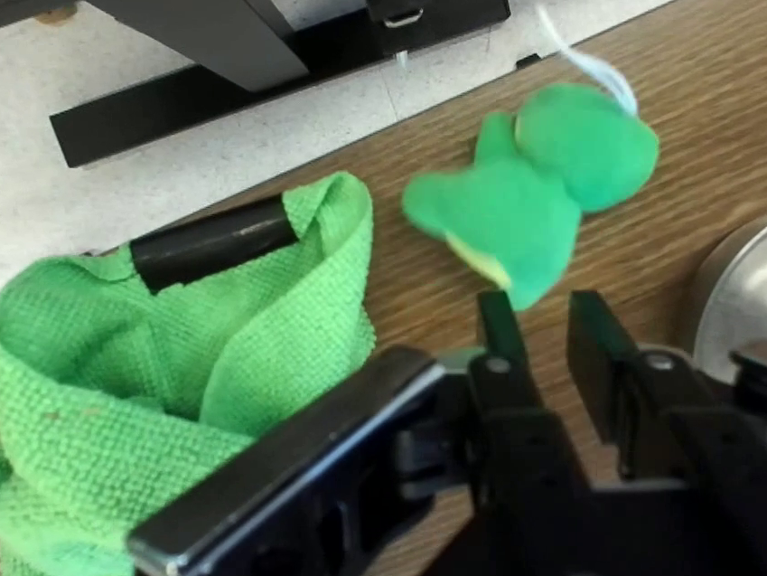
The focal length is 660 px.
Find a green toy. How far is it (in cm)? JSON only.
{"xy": [568, 154], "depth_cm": 19.3}
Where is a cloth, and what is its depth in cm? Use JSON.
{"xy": [143, 380], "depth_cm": 18.7}
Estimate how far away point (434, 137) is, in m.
0.21
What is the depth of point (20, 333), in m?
0.16
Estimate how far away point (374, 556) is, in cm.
9.5
